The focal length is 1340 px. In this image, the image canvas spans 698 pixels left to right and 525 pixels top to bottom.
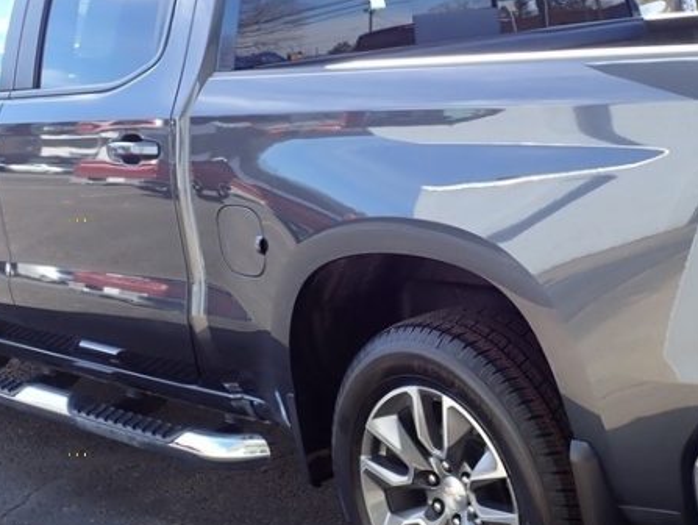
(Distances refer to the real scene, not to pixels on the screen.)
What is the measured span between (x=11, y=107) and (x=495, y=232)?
7.36 ft

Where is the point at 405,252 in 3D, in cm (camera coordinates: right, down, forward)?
(14, -2, 329)

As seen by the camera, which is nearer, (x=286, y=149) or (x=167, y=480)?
(x=286, y=149)

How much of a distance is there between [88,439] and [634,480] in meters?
3.14

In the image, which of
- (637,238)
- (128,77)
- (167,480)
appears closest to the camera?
(637,238)

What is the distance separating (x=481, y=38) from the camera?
4460 millimetres

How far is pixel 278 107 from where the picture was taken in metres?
3.62

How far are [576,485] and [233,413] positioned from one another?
1409 millimetres

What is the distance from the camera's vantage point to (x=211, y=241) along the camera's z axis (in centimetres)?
390

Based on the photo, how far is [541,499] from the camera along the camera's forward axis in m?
3.08

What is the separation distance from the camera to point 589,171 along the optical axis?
2.86 m

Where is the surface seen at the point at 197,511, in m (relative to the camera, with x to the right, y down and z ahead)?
(-0.51, 0.85, 4.67)

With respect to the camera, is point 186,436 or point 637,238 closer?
point 637,238

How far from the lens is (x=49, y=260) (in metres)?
4.63

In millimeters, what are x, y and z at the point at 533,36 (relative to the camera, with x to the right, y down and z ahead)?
(633, -779, 4567)

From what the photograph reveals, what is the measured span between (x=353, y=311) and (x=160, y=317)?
2.28 feet

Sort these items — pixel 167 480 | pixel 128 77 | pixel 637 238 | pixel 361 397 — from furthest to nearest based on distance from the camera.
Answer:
pixel 167 480 > pixel 128 77 > pixel 361 397 > pixel 637 238

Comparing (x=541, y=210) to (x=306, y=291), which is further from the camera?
(x=306, y=291)

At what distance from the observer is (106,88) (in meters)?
4.28

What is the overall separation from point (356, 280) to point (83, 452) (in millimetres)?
2129

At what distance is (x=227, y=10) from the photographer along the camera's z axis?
13.0 feet

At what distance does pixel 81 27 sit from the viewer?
4552 mm

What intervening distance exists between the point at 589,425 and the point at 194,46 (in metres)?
1.72
